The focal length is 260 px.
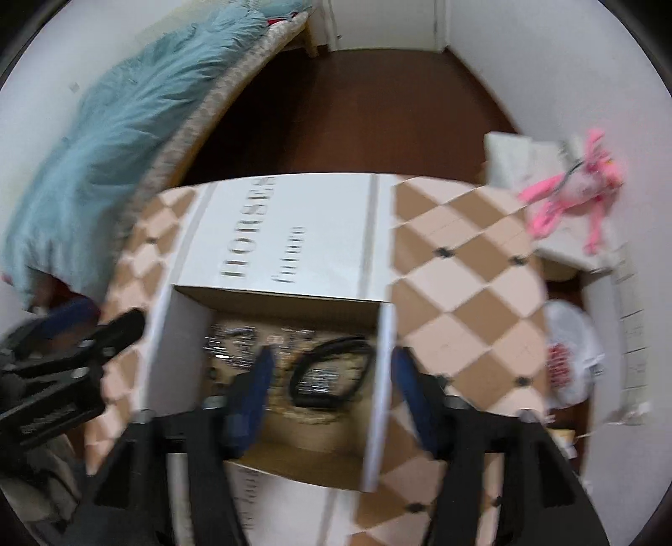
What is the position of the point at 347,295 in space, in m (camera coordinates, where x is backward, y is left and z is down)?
(-0.232, -0.012, 0.008)

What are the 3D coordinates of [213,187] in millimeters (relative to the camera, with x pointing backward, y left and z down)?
(-319, 170, -138)

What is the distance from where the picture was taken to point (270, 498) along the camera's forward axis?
172mm

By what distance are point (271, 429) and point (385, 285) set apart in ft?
0.538

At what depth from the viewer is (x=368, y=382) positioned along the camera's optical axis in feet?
0.656

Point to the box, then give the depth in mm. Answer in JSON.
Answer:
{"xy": [185, 348], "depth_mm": 202}

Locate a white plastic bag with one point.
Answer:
(570,357)

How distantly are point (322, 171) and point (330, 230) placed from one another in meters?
0.734

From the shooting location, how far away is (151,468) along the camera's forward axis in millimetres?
47

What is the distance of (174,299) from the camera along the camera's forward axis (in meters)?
0.187

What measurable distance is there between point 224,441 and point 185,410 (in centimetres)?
17.8

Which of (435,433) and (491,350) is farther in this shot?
(491,350)

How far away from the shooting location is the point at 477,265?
223mm

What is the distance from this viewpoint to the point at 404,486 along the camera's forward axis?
16.3cm

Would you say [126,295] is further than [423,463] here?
Yes

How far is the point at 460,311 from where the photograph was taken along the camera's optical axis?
0.211 m

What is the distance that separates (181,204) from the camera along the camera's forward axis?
31.9 centimetres

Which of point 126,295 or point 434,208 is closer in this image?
point 434,208

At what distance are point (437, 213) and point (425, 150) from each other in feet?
2.656
